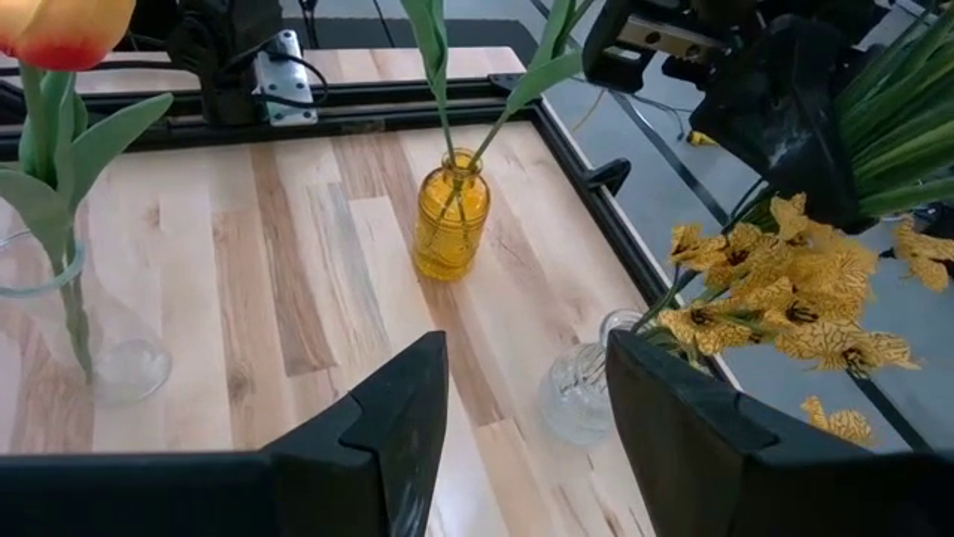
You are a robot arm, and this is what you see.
> Pushed sideways the long way to the frame's border, which border does the red tulip at (61, 35) hit, left or right?
right
> Making a collage where they overlap and the real depth order is kept, which of the amber vase at (455, 191) or the red tulip at (61, 35) goes behind?
the amber vase
> If the red tulip at (61, 35) and the amber vase at (455, 191) were towed in a line straight toward the camera, would the red tulip at (61, 35) be in front?
yes
> Sweeping your eyes across from the left edge, would the red tulip at (61, 35) be seen before or after the midpoint?
before
